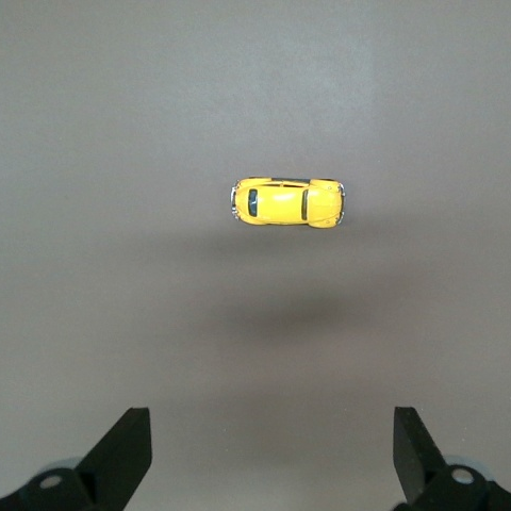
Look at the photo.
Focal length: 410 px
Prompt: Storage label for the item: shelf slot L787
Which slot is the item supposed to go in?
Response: Slot L787

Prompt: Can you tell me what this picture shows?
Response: A small toy car sits on a plain grey surface, seen from above, with two black gripper fingers at the bottom corners.

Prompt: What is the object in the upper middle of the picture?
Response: It is a yellow toy car.

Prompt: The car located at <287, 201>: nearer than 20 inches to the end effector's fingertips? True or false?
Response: True

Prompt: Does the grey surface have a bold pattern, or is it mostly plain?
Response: It is mostly plain, with some soft shadows and lighter patches.

